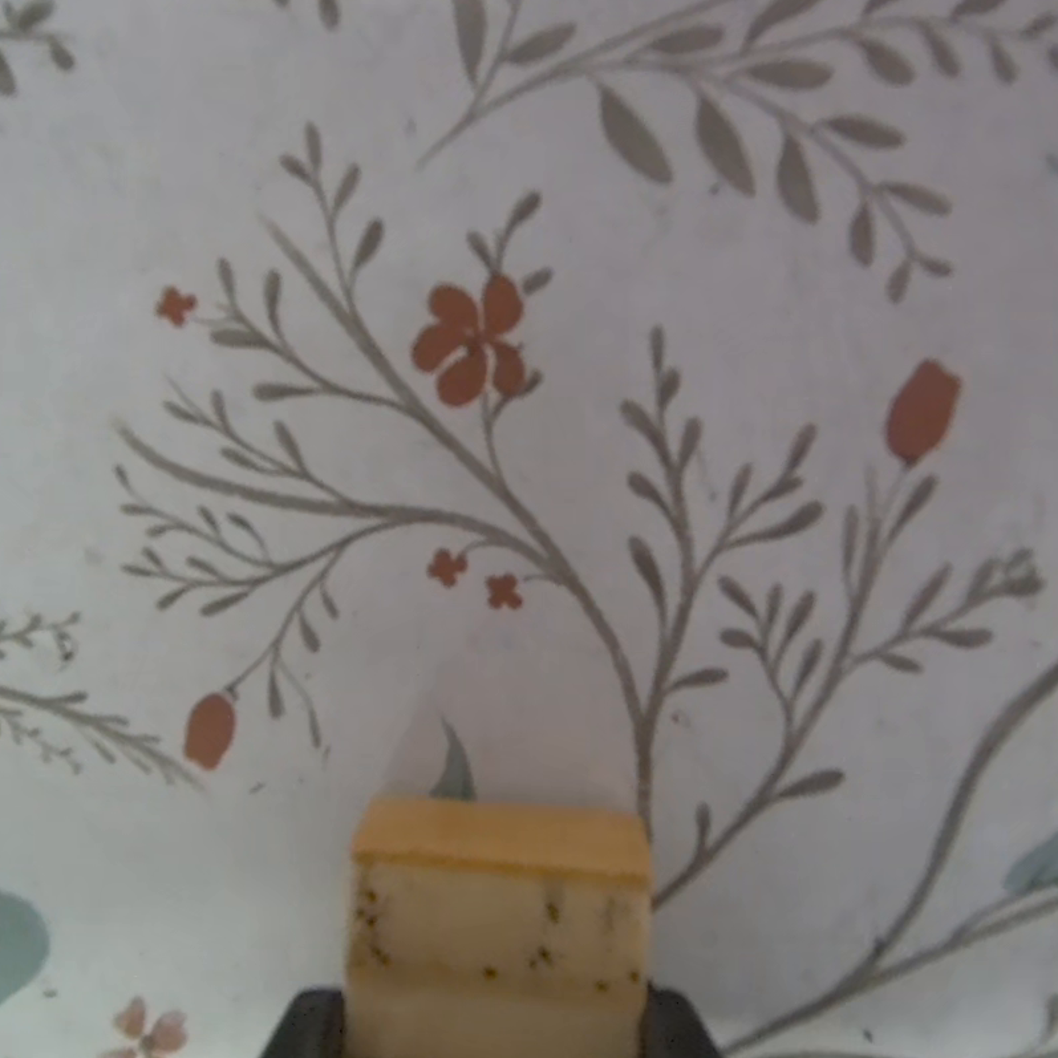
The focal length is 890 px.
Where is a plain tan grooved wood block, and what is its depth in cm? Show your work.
Position in the image: (495, 984)
Edge pixels: (348, 967), (645, 986)
Span in the image = √((645 − 348)² + (986 − 967)²) = 298 px
Actual span ≈ 2.9 cm
Depth = focal length × actual span ÷ span in the image = 890 × 2.9 ÷ 298 = 8.7 cm
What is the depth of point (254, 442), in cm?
9.9
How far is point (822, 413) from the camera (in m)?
0.094
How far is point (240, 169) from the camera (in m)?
0.096
